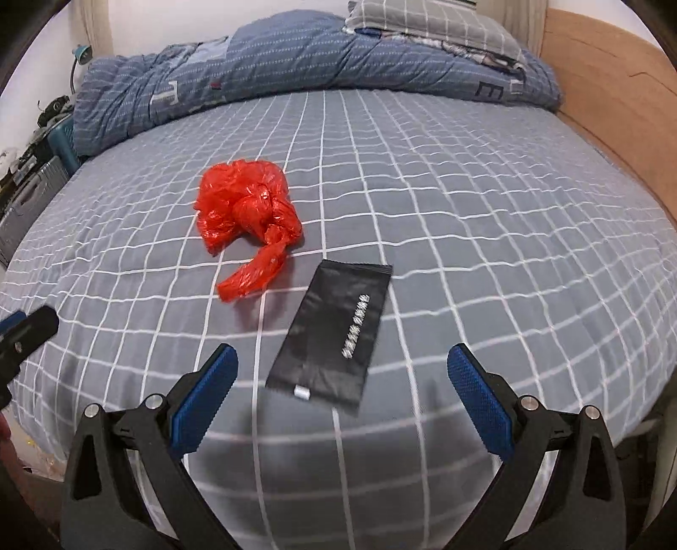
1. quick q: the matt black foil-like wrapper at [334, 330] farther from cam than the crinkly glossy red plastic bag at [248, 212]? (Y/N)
N
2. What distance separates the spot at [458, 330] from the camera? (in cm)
Roughly 17.4 centimeters.
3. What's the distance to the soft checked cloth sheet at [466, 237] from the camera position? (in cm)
Estimated at 23.5 centimeters.
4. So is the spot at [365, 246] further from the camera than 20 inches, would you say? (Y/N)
N
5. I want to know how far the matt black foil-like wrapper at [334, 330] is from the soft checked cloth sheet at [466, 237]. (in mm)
My estimate is 159 millimeters.
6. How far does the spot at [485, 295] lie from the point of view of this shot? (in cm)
Estimated at 19.2 centimeters.
